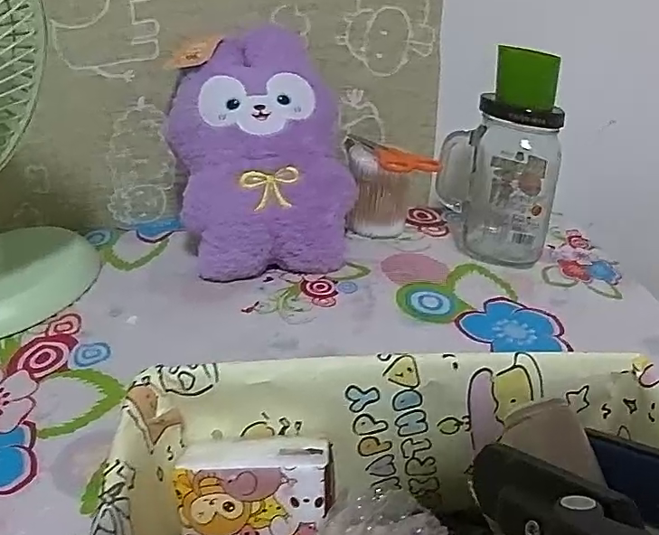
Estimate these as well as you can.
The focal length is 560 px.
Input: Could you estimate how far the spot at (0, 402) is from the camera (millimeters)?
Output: 295
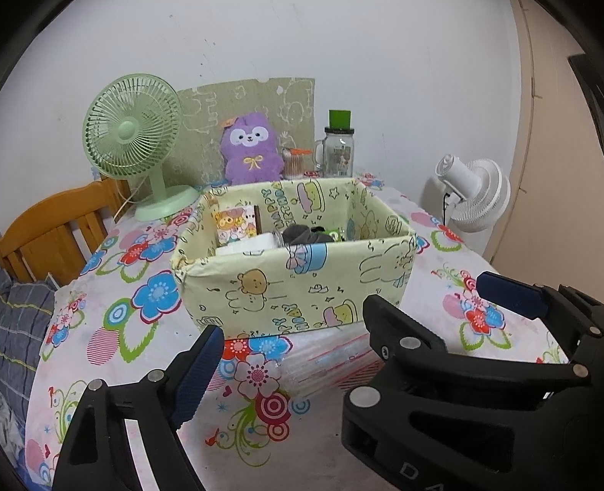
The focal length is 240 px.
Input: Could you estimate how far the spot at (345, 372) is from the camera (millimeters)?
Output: 178
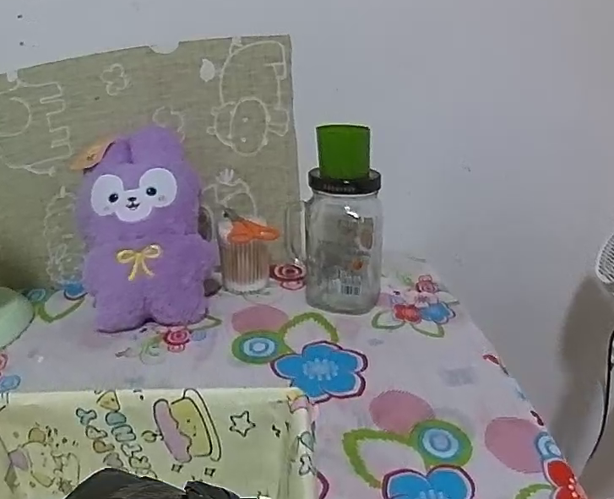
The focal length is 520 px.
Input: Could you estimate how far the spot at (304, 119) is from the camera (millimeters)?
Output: 612
